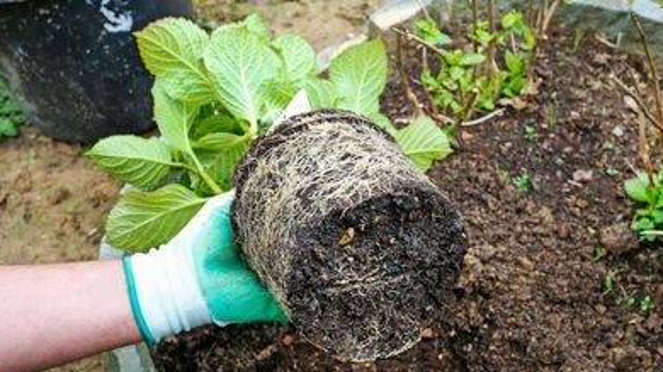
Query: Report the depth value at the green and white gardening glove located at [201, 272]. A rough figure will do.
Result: 107 centimetres
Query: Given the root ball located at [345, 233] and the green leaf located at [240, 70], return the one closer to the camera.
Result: The root ball
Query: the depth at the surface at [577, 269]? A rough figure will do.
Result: 126 centimetres
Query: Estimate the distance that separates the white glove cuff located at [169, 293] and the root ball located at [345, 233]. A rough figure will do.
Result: 17 centimetres
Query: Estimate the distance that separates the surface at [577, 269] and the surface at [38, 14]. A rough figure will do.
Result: 68 centimetres
